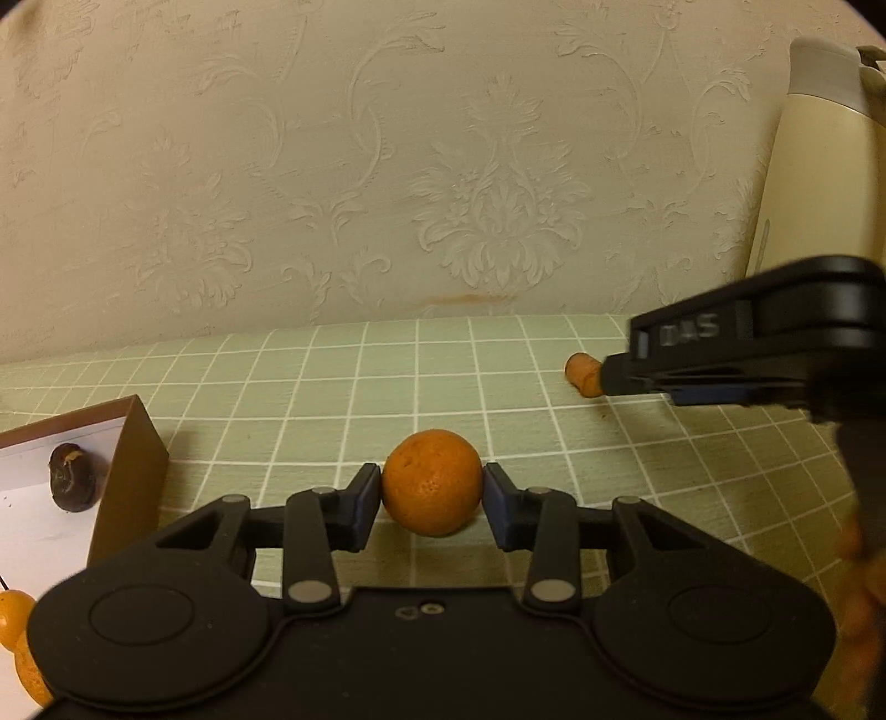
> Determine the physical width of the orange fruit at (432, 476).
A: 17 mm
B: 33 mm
B
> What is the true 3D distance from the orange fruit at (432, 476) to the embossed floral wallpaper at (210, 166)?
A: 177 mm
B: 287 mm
B
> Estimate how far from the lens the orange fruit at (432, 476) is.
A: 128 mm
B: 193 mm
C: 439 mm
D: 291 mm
A
